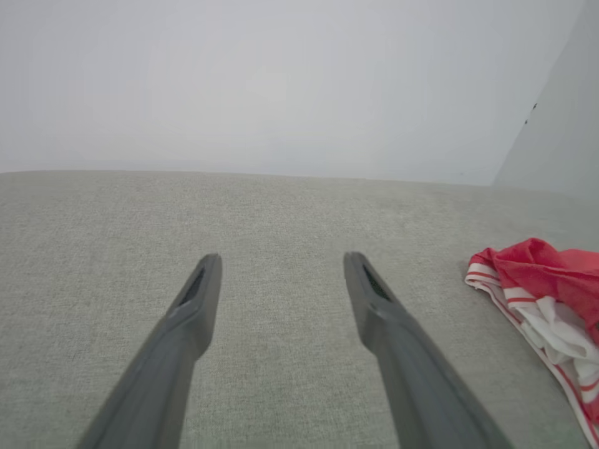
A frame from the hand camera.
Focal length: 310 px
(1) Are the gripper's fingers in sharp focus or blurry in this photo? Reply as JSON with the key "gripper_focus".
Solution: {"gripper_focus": "blurry"}
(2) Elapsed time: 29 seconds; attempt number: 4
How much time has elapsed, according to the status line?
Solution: The elapsed time is 29 seconds.
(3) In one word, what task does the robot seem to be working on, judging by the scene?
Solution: Folding
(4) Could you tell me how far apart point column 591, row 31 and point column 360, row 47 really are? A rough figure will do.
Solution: approx. 484 mm
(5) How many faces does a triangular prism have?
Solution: A triangular prism has five faces.
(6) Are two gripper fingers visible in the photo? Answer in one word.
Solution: Yes
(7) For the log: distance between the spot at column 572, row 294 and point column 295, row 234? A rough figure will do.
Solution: approx. 221 mm
